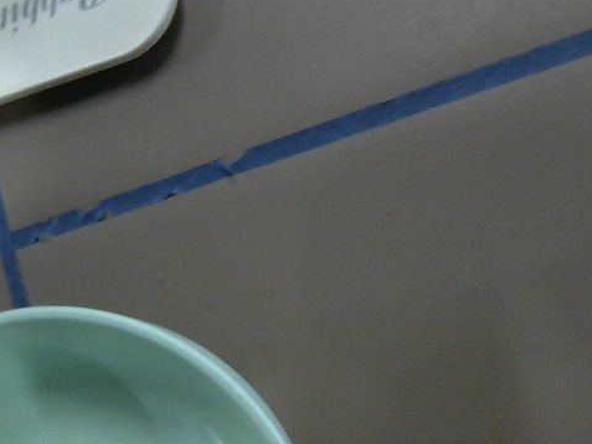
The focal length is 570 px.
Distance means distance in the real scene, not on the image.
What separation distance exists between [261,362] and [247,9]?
0.17 m

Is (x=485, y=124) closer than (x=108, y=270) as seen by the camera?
Yes

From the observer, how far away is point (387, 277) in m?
0.25

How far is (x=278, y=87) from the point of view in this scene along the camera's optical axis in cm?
26.9

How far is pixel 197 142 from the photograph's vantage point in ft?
0.91

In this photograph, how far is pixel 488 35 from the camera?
0.822 ft

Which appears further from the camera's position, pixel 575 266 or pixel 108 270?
pixel 108 270

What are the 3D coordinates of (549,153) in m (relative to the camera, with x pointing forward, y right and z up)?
(0.243, 0.104, 0.028)

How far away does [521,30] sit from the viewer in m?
0.25

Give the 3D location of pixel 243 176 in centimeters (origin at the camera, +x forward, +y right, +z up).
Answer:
(27.1, -2.5, 2.1)

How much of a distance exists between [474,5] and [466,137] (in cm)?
5.6

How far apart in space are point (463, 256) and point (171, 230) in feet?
0.44

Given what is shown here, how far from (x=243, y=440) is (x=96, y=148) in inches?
6.84

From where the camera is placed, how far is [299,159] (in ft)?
0.87

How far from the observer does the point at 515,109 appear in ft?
0.81

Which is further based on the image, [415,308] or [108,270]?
[108,270]

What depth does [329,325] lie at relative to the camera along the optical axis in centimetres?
25.9

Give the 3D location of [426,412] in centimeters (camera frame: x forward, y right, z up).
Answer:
(24.8, 5.6, -8.3)

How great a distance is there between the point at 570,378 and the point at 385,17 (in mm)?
172

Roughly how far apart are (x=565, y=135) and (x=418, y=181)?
0.06m

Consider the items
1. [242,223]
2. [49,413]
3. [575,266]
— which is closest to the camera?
[49,413]

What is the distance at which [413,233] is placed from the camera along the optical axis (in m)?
0.25

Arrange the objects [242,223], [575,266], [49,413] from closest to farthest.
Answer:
1. [49,413]
2. [575,266]
3. [242,223]
